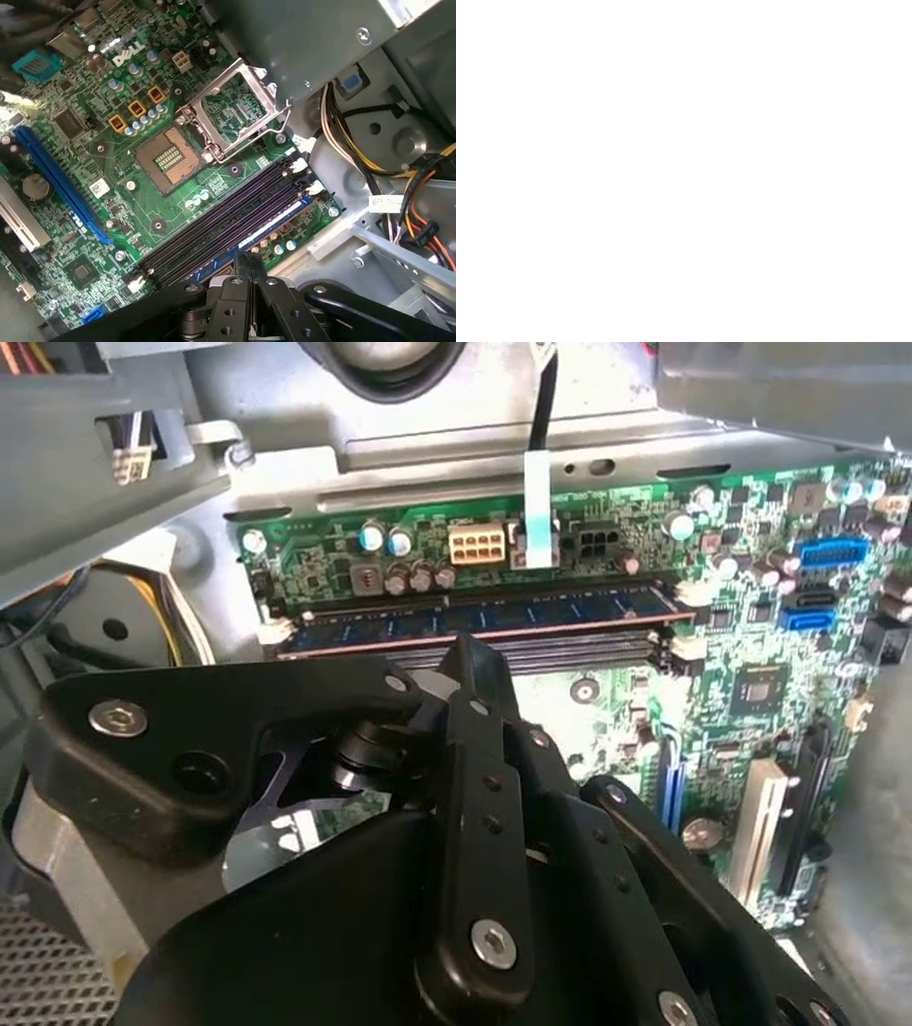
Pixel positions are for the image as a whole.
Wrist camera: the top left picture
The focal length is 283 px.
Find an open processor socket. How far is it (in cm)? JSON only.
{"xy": [167, 159], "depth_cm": 21.9}
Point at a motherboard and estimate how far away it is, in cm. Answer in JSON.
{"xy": [92, 214], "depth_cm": 21.4}
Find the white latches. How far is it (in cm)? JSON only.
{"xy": [298, 165], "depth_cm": 20.3}
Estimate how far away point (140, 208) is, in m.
0.221
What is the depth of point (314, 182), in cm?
20.5
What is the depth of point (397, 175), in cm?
20.8
